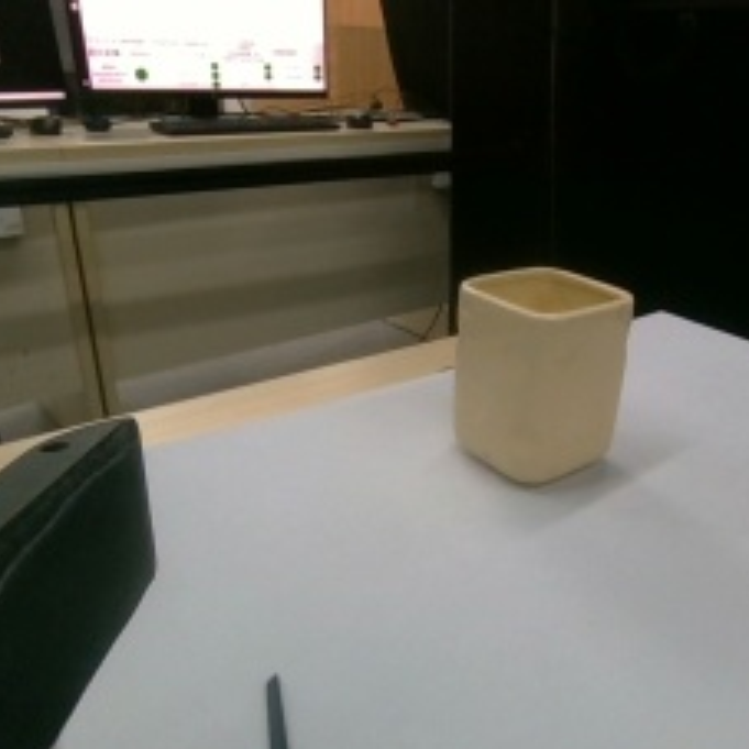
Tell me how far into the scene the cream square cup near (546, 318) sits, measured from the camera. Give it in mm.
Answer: 379 mm
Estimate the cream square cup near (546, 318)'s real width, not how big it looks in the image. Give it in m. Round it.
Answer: 0.10 m
